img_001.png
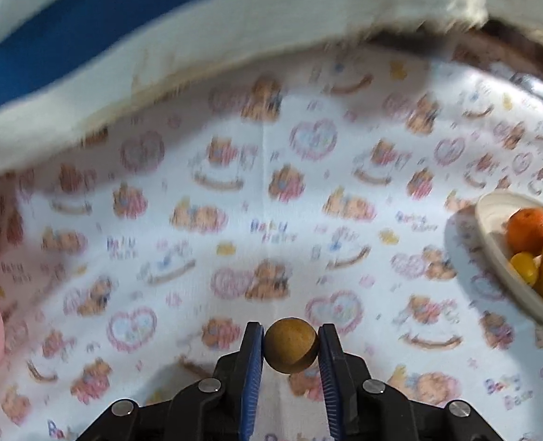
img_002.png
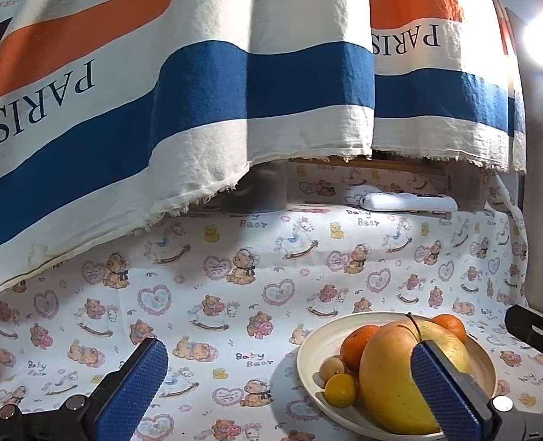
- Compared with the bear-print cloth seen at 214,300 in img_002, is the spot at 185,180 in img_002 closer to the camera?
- yes
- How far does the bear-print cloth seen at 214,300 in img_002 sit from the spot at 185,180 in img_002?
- 14.6 cm
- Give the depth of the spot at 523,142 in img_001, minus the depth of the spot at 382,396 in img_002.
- 6.7 cm
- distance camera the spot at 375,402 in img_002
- 16.2 cm
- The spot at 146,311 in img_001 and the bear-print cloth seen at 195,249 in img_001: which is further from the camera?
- the bear-print cloth seen at 195,249 in img_001
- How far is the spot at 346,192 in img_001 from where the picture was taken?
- 24.7 cm
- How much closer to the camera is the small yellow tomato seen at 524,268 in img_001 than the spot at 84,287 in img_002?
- 9.3 cm
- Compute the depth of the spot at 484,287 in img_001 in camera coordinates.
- 17.3 cm
